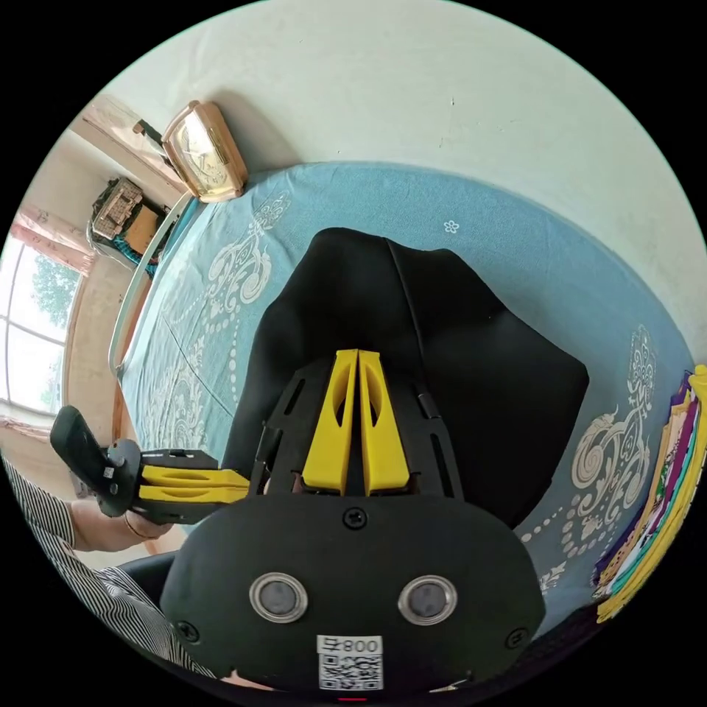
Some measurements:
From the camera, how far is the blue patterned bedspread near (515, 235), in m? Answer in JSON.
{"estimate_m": 0.184}
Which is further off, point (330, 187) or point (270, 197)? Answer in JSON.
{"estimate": "point (270, 197)"}
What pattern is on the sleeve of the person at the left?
Dark and light stripes
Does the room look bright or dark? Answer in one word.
Bright
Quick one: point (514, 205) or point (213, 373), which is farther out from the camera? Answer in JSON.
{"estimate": "point (213, 373)"}
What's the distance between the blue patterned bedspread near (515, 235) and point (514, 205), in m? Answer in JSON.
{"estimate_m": 0.061}
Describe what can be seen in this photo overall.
A round fisheye view shows a bed with a black piece of fabric lying on it and a gripper with yellow fingers in front. A person's hand holds a second, similar gripper at the left. A window, a clock-like object and a pile of folded colourful cloth are around the edges.
